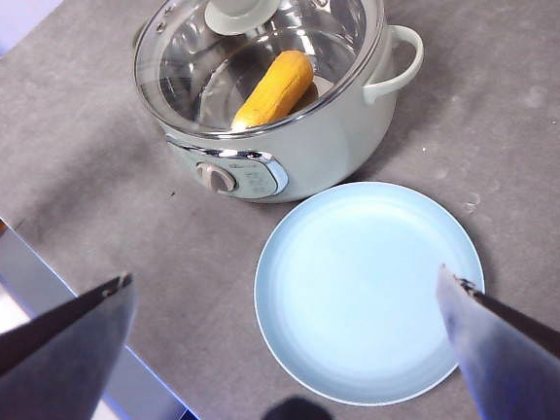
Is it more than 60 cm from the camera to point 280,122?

No.

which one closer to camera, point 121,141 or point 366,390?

point 366,390

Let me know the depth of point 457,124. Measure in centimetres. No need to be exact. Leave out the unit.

46

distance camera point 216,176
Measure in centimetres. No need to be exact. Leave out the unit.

40

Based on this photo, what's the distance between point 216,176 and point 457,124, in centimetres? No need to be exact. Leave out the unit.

26

